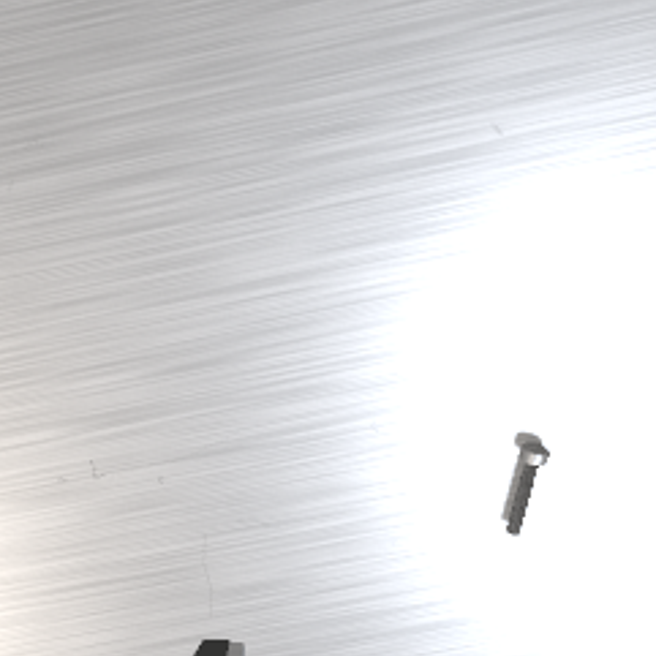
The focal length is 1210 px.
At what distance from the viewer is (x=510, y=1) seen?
0.686 ft

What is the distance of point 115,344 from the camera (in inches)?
9.05

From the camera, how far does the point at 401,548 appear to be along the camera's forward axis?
0.244m

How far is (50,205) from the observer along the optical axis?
221 millimetres

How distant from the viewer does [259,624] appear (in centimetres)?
25.0

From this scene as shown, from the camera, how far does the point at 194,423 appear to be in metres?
0.235

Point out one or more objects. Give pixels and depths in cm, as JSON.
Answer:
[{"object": "bolt", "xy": [526, 483], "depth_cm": 23.4}]

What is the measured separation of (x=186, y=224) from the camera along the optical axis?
0.729 feet

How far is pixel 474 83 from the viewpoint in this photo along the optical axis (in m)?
0.214
